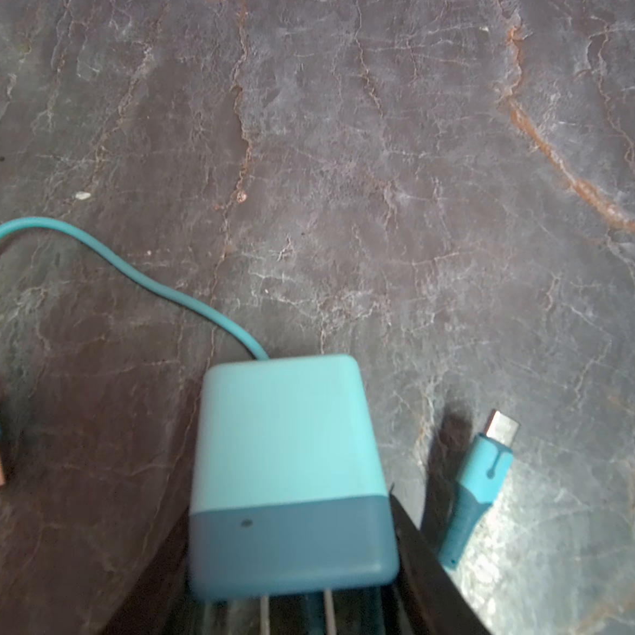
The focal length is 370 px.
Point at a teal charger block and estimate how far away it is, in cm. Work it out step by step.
Position in the image: (291, 525)
Opposite edges: (193, 484), (381, 467)
Apparent size = sqrt((381 - 193)^2 + (484 - 467)^2) = 189 px
Actual size ≈ 3.9 cm
Depth = focal length * actual size / apparent size = 370 * 3.9 / 189 = 7.6 cm
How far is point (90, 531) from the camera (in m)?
0.105
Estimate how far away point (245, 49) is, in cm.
17.5
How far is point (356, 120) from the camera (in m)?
0.156
